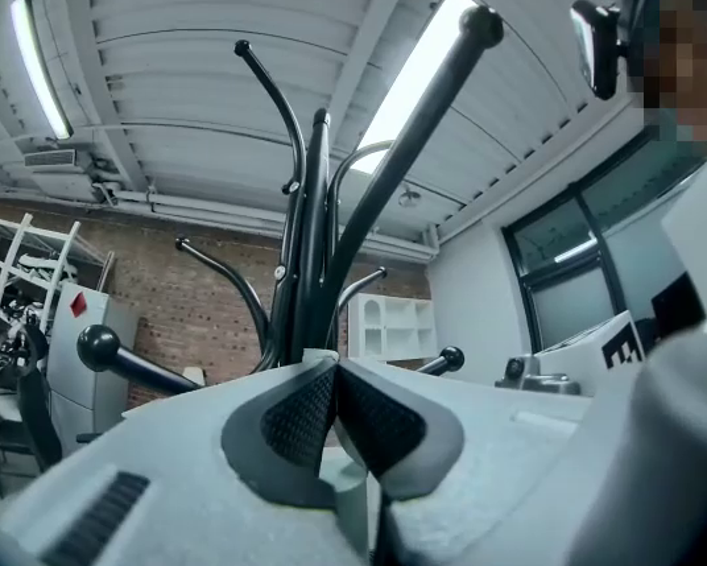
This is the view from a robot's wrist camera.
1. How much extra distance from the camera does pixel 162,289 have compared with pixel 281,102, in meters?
1.28 m
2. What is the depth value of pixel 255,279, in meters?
1.88 m
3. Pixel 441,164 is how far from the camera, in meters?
1.60 m
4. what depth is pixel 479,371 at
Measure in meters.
1.91 m
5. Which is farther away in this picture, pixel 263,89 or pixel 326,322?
pixel 263,89
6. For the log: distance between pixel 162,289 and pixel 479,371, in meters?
3.33 m
